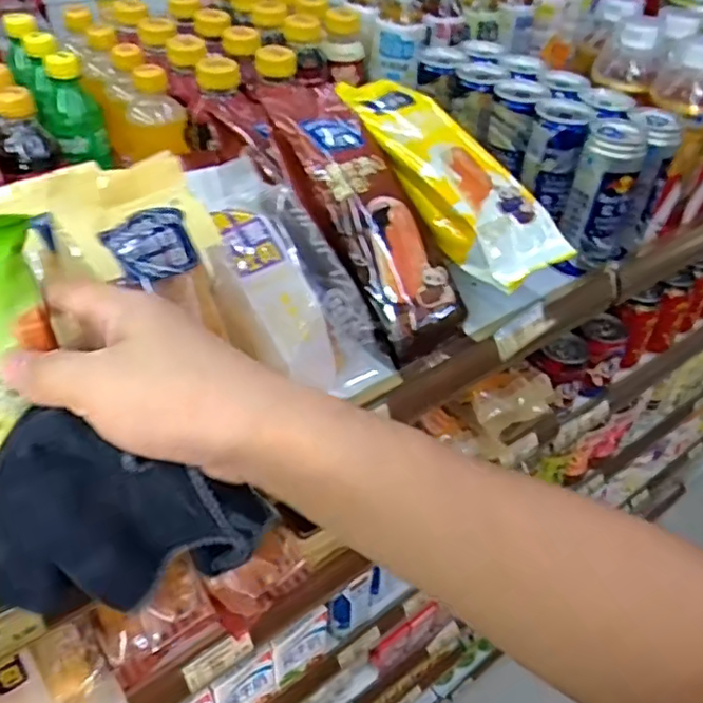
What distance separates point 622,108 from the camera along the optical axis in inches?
23.55

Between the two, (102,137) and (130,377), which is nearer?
(130,377)

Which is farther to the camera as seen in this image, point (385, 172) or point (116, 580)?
point (385, 172)

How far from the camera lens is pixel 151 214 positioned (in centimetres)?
39.7

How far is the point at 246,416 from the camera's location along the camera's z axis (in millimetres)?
255

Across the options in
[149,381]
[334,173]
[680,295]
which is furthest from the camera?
[680,295]

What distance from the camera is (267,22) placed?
30.52 inches

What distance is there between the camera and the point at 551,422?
75.2 cm

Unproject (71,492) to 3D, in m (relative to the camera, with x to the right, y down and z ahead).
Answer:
(-0.122, 0.061, 0.289)

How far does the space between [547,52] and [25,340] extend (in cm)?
88.6

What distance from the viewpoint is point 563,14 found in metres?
0.881

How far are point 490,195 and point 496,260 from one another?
6.1 centimetres

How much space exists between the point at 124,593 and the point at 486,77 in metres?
0.551

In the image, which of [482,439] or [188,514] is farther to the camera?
[482,439]

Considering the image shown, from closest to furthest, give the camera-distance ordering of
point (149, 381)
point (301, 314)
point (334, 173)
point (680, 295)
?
point (149, 381)
point (301, 314)
point (334, 173)
point (680, 295)

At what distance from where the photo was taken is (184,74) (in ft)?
2.378

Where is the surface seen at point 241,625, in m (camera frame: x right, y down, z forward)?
(-0.089, 0.221, 0.536)

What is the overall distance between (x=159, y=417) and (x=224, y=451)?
0.092ft

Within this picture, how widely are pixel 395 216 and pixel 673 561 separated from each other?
32.3 centimetres

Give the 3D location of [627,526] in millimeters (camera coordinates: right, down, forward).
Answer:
(122, 78, 295)

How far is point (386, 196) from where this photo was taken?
526 millimetres

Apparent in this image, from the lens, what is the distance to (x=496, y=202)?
21.01 inches

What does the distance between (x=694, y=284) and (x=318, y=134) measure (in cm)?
58.6
